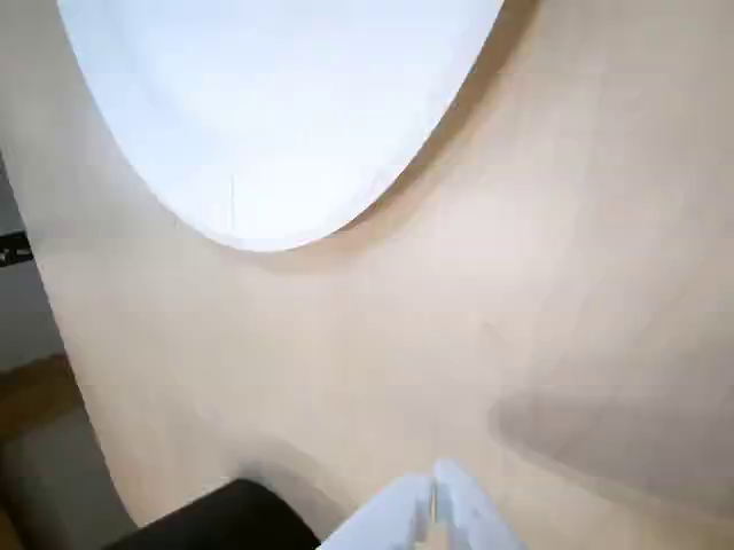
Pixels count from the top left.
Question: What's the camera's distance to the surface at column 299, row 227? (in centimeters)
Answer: 10.3 cm

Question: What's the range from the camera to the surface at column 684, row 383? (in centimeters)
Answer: 6.8 cm

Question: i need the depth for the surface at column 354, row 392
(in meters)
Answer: 0.120 m

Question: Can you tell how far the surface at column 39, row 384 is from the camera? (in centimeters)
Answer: 64.5 cm

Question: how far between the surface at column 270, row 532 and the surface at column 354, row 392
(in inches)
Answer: 3.4 in

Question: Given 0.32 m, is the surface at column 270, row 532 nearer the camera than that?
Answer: yep

